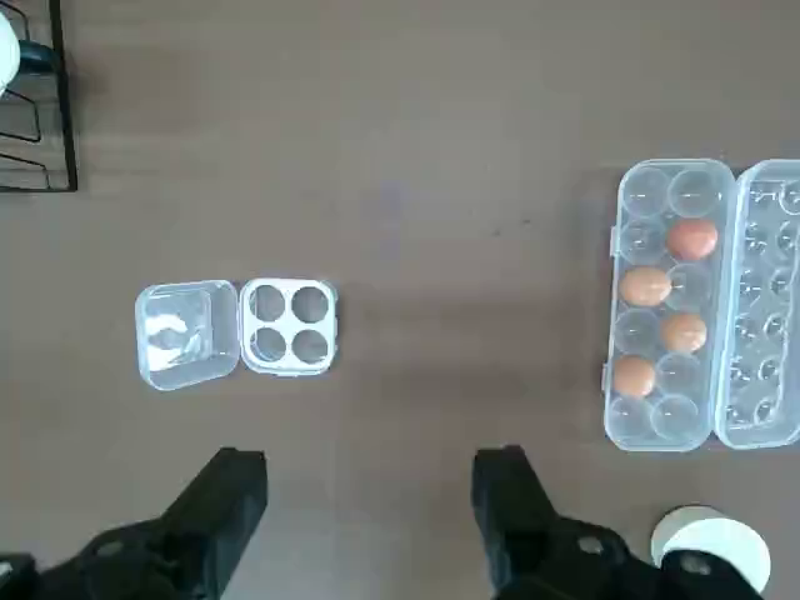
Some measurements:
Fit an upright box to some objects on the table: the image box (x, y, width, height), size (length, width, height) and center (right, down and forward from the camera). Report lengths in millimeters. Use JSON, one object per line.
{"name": "small white egg container", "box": [135, 278, 203, 113], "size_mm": [166, 103, 116], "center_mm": [-153, 32, 495]}
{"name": "clear plastic egg carton", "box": [239, 279, 97, 97], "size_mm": [103, 102, 32], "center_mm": [-118, 27, 535]}
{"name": "clear plastic egg carton", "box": [604, 160, 132, 291], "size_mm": [302, 118, 31], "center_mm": [279, 9, 509]}

